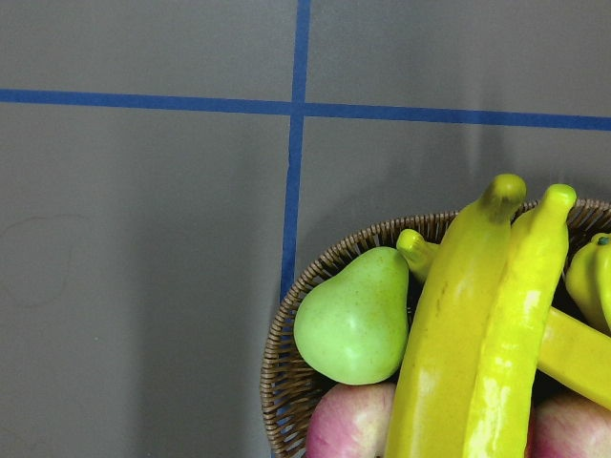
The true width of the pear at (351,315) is 68mm.
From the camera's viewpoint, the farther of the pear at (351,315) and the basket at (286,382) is the basket.
